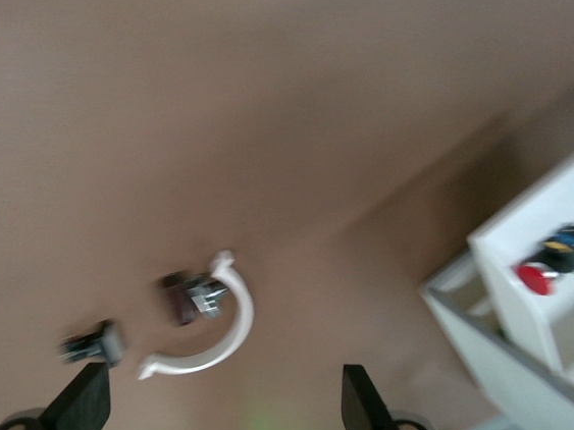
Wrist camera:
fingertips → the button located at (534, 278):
388 millimeters
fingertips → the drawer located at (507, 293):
379 millimeters
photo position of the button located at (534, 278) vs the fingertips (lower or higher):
higher
